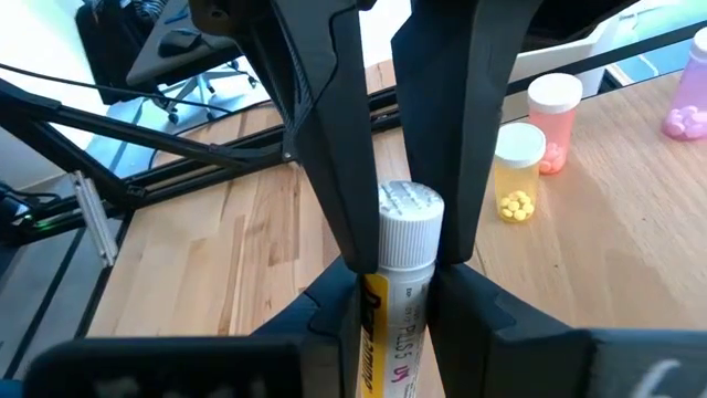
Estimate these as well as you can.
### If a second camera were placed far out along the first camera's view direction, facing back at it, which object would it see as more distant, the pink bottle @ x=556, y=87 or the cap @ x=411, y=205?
the cap

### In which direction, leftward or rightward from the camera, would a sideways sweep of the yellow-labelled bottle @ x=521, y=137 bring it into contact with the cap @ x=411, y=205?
leftward

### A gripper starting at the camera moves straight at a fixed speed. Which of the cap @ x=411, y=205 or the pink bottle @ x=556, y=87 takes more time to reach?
the pink bottle

